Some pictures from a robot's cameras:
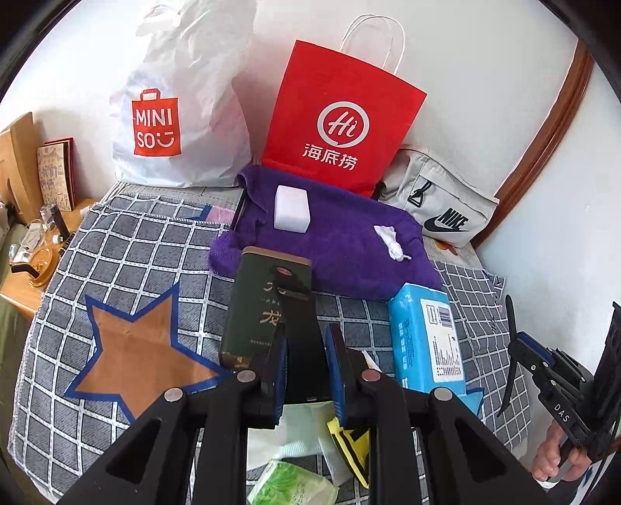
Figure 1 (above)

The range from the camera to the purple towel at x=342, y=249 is 37.4 cm.
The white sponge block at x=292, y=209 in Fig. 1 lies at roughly 35.1 cm from the camera.
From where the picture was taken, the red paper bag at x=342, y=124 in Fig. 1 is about 33.3 cm away.
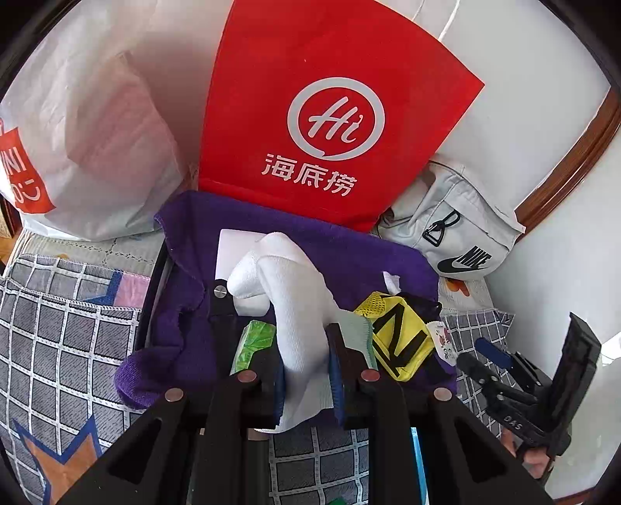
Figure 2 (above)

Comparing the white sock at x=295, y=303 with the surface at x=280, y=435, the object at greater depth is the surface at x=280, y=435.
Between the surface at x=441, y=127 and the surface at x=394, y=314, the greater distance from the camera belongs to the surface at x=394, y=314.
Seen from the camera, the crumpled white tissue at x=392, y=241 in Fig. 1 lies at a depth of 41.1 cm.
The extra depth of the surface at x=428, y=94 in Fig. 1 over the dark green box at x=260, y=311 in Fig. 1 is 15.9 cm.
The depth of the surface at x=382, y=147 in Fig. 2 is 19.8 cm.
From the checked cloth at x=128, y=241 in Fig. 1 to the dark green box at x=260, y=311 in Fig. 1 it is 22.6 cm.
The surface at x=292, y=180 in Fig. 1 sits 40.2 cm from the camera.
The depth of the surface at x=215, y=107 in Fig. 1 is 23.4 cm.
